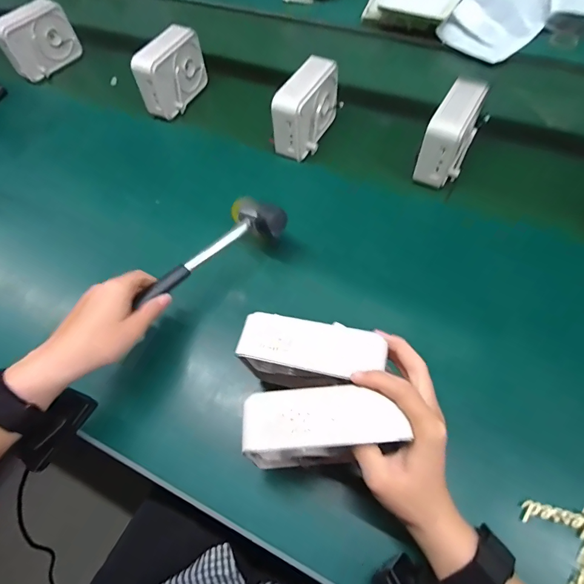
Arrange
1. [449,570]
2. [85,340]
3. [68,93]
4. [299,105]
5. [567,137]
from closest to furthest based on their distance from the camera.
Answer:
[449,570], [85,340], [299,105], [567,137], [68,93]

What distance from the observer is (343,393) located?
0.288 m

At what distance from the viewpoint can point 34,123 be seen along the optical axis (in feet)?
2.193

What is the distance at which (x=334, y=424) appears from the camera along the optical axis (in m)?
0.275

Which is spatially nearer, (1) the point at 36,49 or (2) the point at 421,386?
(2) the point at 421,386

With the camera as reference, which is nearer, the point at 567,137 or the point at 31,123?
the point at 567,137

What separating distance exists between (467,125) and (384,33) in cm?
44.0

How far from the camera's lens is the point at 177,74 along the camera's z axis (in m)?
0.627

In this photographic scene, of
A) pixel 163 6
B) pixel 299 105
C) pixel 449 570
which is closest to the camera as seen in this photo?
pixel 449 570

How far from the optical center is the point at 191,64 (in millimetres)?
648

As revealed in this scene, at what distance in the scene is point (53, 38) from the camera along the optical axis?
28.74 inches

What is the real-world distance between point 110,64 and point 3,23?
0.172 m

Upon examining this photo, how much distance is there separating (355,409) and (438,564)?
4.81 inches

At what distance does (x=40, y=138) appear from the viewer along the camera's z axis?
643mm

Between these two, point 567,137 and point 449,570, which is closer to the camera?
point 449,570

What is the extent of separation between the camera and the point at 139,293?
1.327ft

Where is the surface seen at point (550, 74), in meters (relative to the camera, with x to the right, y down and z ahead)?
(0.450, -0.378, 0.667)

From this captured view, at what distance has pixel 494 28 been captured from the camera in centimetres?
69.9

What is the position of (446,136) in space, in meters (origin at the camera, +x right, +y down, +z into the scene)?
(0.190, -0.191, 0.470)

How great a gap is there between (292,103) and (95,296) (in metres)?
0.353

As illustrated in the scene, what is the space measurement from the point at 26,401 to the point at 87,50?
781mm

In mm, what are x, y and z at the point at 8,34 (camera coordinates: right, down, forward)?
(-498, -451, 673)

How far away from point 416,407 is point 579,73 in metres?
0.717
